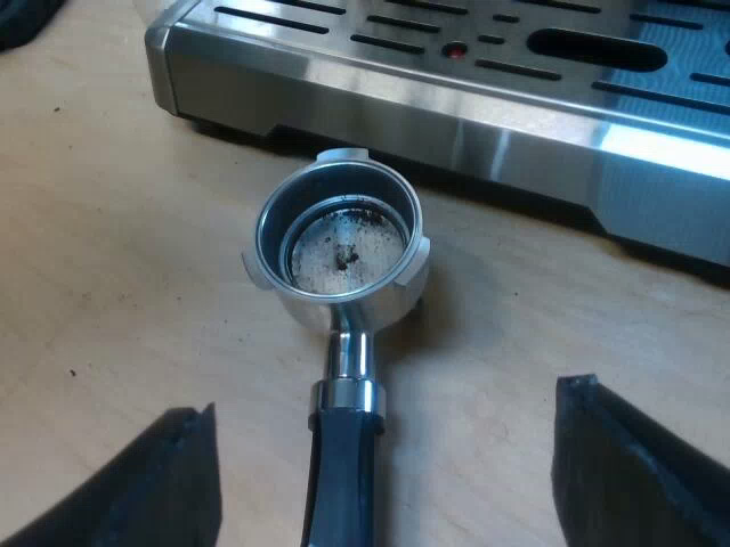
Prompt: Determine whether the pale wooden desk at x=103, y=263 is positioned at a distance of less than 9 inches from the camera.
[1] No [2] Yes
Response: [1] No

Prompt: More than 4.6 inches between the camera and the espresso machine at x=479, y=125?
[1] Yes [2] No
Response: [1] Yes

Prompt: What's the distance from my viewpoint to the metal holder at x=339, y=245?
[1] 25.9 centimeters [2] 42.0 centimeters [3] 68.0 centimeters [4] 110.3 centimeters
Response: [1] 25.9 centimeters

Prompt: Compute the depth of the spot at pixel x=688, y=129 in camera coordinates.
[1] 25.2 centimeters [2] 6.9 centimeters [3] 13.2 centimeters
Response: [1] 25.2 centimeters

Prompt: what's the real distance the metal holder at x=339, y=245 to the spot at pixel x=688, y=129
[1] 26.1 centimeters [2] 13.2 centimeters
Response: [2] 13.2 centimeters

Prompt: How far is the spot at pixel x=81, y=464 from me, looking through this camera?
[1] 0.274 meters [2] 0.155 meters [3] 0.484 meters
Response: [1] 0.274 meters

